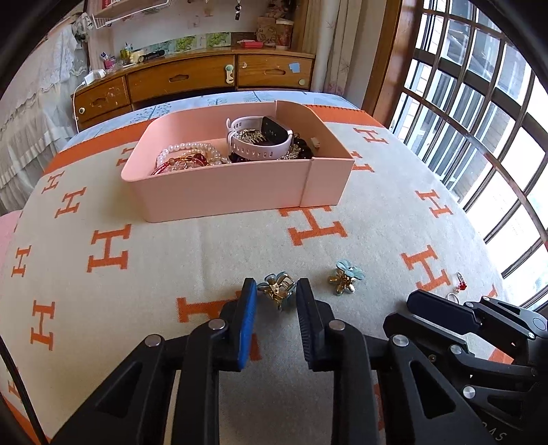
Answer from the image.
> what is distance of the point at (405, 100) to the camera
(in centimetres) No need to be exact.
About 60 centimetres from the camera.
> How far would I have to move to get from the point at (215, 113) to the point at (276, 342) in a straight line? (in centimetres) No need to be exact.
Looks like 23 centimetres.
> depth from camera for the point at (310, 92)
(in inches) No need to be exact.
That's 16 inches.
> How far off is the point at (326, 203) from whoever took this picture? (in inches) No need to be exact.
It's roughly 7 inches from the lens.
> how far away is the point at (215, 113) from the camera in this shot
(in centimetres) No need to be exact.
Close to 21 centimetres.
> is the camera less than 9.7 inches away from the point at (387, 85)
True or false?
false
